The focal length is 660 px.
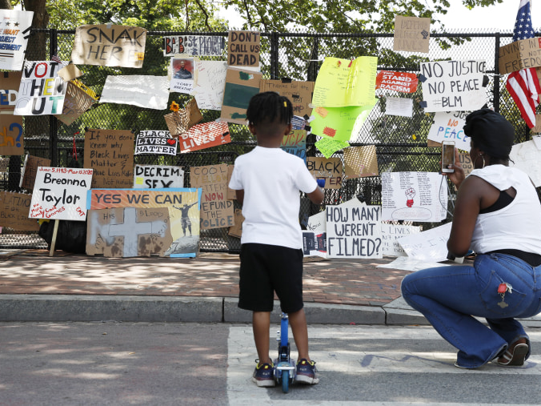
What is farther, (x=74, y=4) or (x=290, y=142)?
(x=74, y=4)

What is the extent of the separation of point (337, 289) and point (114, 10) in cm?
2242

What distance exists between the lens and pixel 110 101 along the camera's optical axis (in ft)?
28.1

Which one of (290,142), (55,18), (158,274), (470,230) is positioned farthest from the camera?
(55,18)

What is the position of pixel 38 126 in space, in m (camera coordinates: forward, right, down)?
(9.09, -3.19, -1.06)

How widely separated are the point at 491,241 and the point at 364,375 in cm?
111

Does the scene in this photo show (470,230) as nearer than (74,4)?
Yes

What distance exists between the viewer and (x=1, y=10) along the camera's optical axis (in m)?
8.76

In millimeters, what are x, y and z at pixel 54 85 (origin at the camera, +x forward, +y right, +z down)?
(8526, -2800, -1522)

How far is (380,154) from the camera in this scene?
881 centimetres

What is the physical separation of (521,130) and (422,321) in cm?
410

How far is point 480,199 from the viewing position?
148 inches

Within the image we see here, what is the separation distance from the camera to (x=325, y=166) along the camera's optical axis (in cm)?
867

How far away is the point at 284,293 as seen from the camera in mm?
3625

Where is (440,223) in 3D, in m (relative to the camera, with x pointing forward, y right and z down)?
(8.90, 2.30, 0.28)

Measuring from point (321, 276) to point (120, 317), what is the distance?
2.40 meters

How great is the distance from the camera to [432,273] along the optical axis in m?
4.03

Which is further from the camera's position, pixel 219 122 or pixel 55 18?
pixel 55 18

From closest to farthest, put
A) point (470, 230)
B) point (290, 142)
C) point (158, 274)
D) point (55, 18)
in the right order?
1. point (470, 230)
2. point (158, 274)
3. point (290, 142)
4. point (55, 18)

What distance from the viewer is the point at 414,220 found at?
8.66 m

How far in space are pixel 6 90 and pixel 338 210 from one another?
463cm

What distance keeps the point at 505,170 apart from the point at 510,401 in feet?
4.29

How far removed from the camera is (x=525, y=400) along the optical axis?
3515 mm
